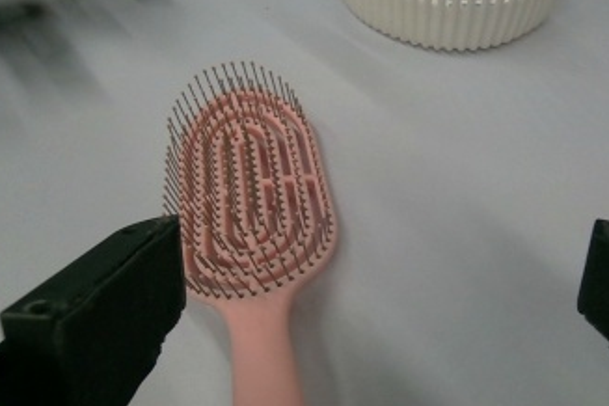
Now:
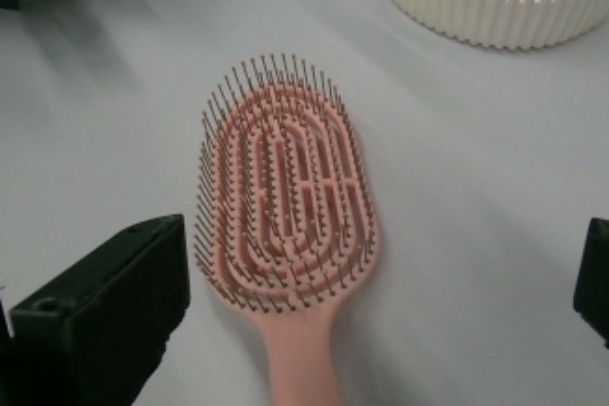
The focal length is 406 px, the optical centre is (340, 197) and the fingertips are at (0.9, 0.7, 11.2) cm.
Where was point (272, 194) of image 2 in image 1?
[236, 192]
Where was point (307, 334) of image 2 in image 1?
[267, 316]
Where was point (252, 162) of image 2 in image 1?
[217, 164]
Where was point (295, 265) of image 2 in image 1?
[256, 255]
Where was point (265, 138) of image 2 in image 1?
[228, 141]
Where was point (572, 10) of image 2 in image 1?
[512, 12]
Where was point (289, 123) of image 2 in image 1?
[251, 126]
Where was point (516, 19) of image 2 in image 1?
[463, 22]
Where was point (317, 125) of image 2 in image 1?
[278, 127]
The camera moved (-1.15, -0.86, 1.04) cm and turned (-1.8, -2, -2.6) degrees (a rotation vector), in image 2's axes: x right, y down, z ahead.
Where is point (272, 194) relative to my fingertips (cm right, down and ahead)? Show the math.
Match in image 1: (236, 192)
Lens distortion: small
Without the rotation = (236, 192) rotated by (1.8, 2, 2.6) degrees = (251, 175)
Shift in x = 251 − 272 = -21 px
Pixels from centre = 251 − 340 = -89 px
Depth = (focal length × move right − pixels from centre × move ahead) / shift = (406 × (-1.15) − (-89) × 1.04) / (-21) = (-466.9 − (-92.56)) / (-21) = -374.34 / (-21) = 17.8 cm
Right of the camera = (x − centre x) × depth / focal length = (272 − 340) × 17.8 / 406 = -3.0 cm
Down from the camera = (y − centre y) × depth / focal length = (194 − 197) × 17.8 / 406 = -0.1 cm
From the fingertips = (right, down, depth) − fingertips = (-3.0, -0.1, 17.8) − (0.9, 0.7, 11.2) = (-3.9, -0.8, 6.6) cm
Between the fingers? no
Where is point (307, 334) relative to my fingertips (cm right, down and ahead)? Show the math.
Match in image 1: (267, 316)
Lens distortion: small
Without the rotation = (267, 316) rotated by (1.8, 2, 2.6) degrees = (277, 299)
Shift in y = 299 − 334 = -35 px
Pixels from centre = 299 − 197 = 102 px
Depth = (focal length × move down − pixels from centre × move ahead) / shift = (406 × (-0.86) − 102 × 1.04) / (-35) = (-349.16 − 106.08) / (-35) = -455.24 / (-35) = 13.0 cm
Right of the camera = (x − centre x) × depth / focal length = (307 − 340) × 13.0 / 406 = -1.1 cm
Down from the camera = (y − centre y) × depth / focal length = (334 − 197) × 13.0 / 406 = 4.4 cm
From the fingertips = (right, down, depth) − fingertips = (-1.1, 4.4, 13.0) − (0.9, 0.7, 11.2) = (-2.0, 3.7, 1.8) cm
Between the fingers? no
